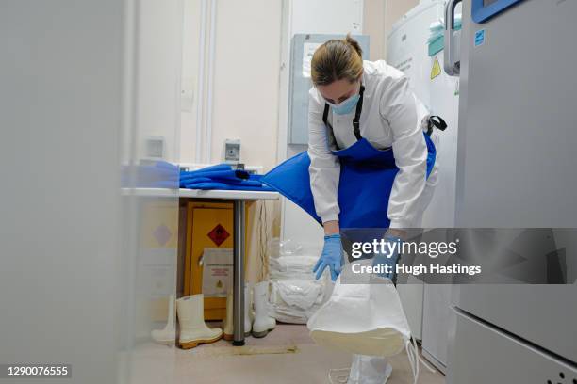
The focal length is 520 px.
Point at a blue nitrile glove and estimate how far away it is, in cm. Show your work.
Position in the image: (330, 257)
Edge pixels: (318, 279), (336, 234)
Apparent size = √((336 − 318)² + (279 − 234)²) = 48 px
Actual size ≈ 17.8 cm
Distance from the camera = focal length × actual size ÷ apparent size = 520 × 17.8 ÷ 48 = 192.8 cm
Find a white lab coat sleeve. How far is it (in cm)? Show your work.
Position in the image: (404, 152)
Edge pixels: (401, 78), (408, 227)
Apparent size = √((408 − 401)² + (227 − 78)²) = 149 px
Actual size ≈ 53.0 cm
Distance from the camera = focal length × actual size ÷ apparent size = 520 × 53.0 ÷ 149 = 185.0 cm
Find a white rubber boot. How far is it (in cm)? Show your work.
Position in the image: (262, 311)
Edge pixels: (261, 281), (262, 336)
Apparent size = √((262 − 261)² + (336 − 281)²) = 55 px
Actual size ≈ 27.3 cm
Distance from the camera = focal length × actual size ÷ apparent size = 520 × 27.3 ÷ 55 = 258.1 cm
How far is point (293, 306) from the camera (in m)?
2.781
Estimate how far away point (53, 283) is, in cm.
74.6
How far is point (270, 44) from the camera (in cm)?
321.8
